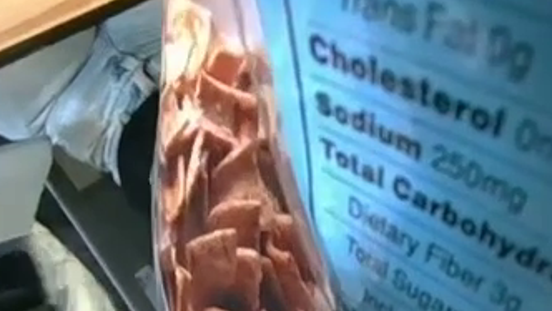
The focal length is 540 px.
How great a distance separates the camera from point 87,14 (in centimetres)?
46.2

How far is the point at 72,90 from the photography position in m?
0.807

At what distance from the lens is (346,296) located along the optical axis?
7.0 centimetres

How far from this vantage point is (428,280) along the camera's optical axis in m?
0.059

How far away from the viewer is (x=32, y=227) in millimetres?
894

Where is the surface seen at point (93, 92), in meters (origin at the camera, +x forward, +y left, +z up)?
(0.793, 0.244, 0.083)

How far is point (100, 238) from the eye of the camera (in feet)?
3.008

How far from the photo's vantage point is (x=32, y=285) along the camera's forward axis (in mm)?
641

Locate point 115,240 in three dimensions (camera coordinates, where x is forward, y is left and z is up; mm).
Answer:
(915, 258, -141)

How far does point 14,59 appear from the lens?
46.2 cm

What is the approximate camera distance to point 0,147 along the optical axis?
2.388ft
